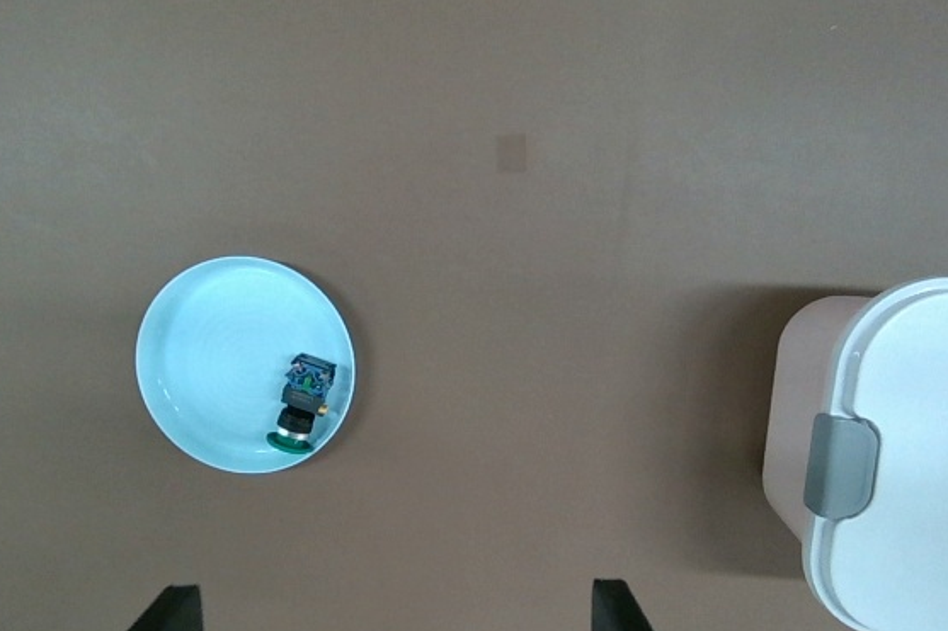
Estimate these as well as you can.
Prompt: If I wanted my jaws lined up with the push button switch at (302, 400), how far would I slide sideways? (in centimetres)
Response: 10.4 cm left.

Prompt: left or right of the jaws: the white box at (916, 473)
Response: Right.

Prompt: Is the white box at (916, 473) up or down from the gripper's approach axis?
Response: Down.

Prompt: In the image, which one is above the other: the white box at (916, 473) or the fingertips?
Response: The white box at (916, 473).

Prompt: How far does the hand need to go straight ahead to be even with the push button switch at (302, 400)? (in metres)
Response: Roughly 0.371 m.

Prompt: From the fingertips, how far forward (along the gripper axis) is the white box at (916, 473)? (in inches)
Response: Roughly 9.3 in.

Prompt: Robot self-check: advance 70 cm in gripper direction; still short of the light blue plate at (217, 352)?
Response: No.

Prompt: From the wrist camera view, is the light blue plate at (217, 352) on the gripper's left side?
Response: Yes.

